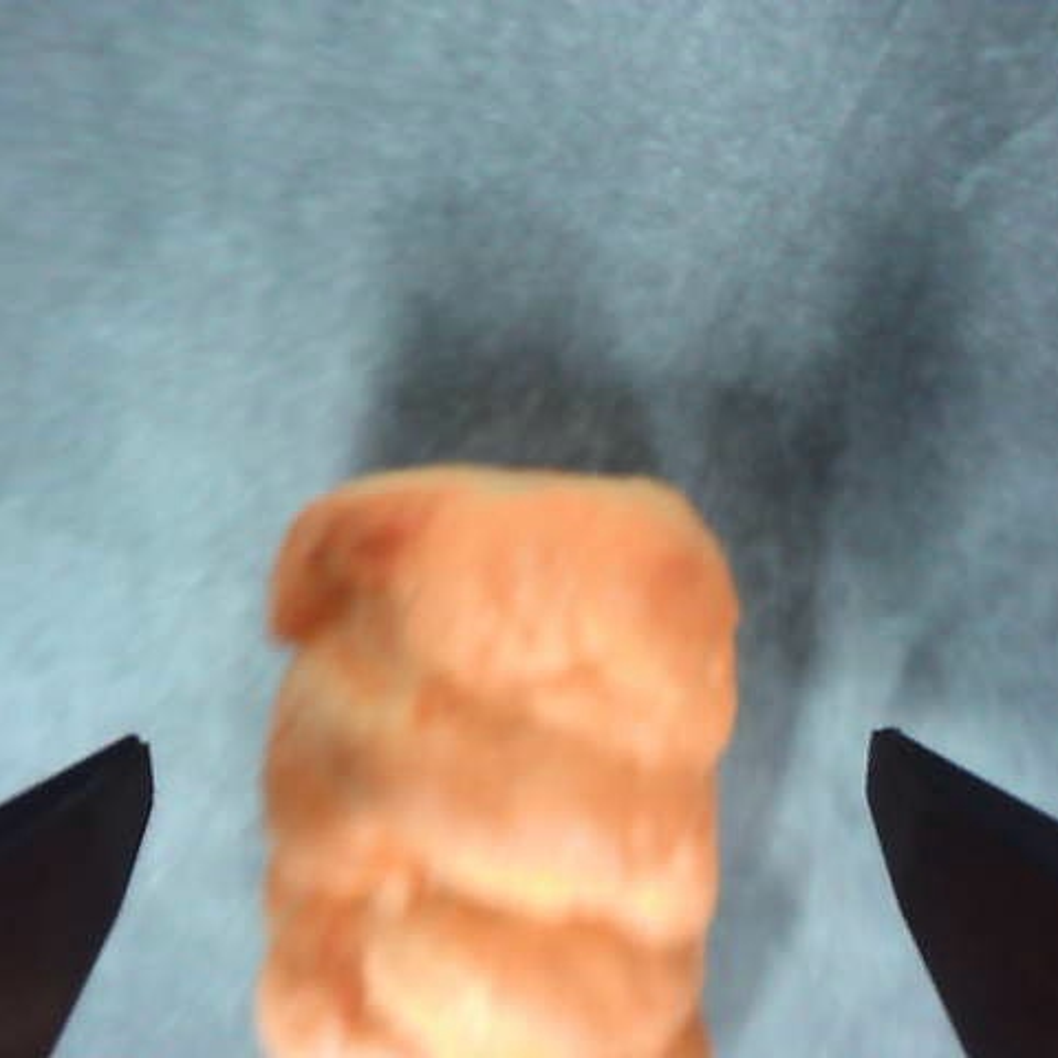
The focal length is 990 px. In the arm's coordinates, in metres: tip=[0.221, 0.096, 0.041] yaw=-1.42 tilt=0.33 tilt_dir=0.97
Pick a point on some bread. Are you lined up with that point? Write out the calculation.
Bread: at (503, 772)
Spot straight below the gripper: (517, 764)
Error right in the picture ≈ 0.003 m
Error up in the picture ≈ 0.008 m
Picture right, in the arm's axes = (cos(yaw), sin(yaw)) = (cos(-1.42), sin(-1.42)) = (0.150, -0.989)
Picture up, in the arm's axes = (-sin(yaw), cos(yaw)) = (0.989, 0.150)
Move = error right × picture right + error up × picture up = 0.003 × (0.150, -0.989) + 0.008 × (0.989, 0.150) = (0.008, -0.002) m
Goal = tip + move = (0.221, 0.096) + (0.008, -0.002) = (0.229, 0.094) m
Length of the move = √(0.008² + (-0.002)²) = 0.008 m
Lined up (within 0.02 m)? 0.008 < 0.02, so yes
